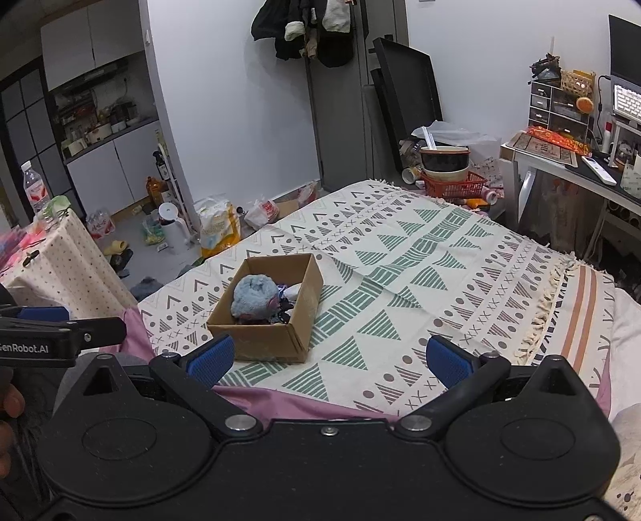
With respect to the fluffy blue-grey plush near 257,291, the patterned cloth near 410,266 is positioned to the right in the frame.
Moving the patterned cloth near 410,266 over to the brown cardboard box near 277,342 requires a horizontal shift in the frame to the left.
